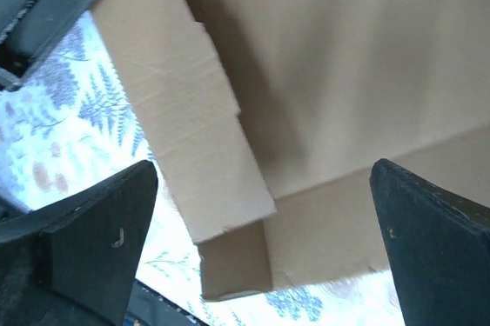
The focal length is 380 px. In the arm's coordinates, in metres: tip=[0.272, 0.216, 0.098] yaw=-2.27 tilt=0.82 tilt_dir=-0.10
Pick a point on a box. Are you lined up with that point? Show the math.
Box: pixel (419, 29)
Spot straight below the gripper: (346, 122)
Gap right in the picture ≈ 0.038 m
Gap up in the picture ≈ 0.053 m
Picture right, in the arm's axes = (cos(yaw), sin(yaw)) = (cos(-2.27), sin(-2.27)) = (-0.644, -0.765)
Picture up, in the arm's axes = (-sin(yaw), cos(yaw)) = (0.765, -0.644)
Move = gap right × picture right + gap up × picture up = 0.038 × (-0.644, -0.765) + 0.053 × (0.765, -0.644) = (0.016, -0.063) m
New position = tip + move = (0.272, 0.216) + (0.016, -0.063) = (0.288, 0.153) m
Distance to move = √(0.016² + (-0.063)²) = 0.065 m
Lined up (within 0.02 m)? 0.065 ≥ 0.02, so no
